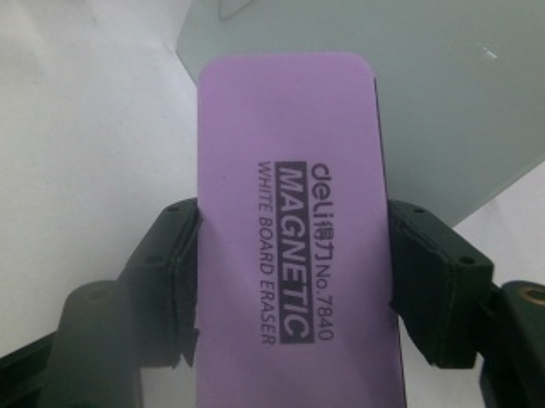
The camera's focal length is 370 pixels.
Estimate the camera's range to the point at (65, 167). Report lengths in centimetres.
Depth: 19.7cm.
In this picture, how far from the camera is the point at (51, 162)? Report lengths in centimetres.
That's 19.8cm.
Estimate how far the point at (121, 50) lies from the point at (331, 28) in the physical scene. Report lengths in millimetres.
They're about 164mm apart.
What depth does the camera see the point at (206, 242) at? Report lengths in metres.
About 0.083m.
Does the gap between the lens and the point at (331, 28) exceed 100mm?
Yep.
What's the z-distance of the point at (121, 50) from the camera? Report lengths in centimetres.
I'd say 25.8cm.
